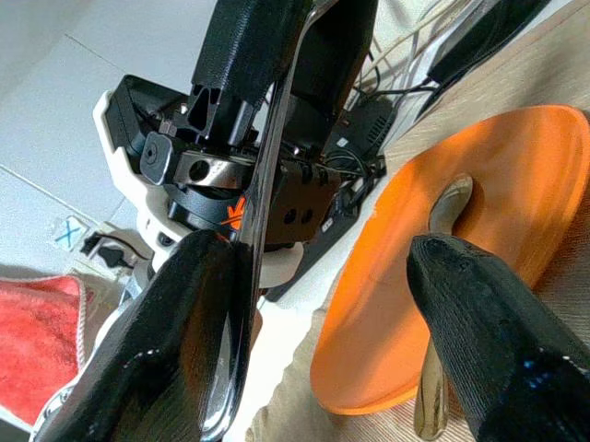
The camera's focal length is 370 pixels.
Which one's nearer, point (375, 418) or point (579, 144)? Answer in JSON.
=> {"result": "point (579, 144)"}
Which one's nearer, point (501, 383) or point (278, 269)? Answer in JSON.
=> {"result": "point (501, 383)"}
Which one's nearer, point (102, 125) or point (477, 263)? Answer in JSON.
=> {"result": "point (477, 263)"}
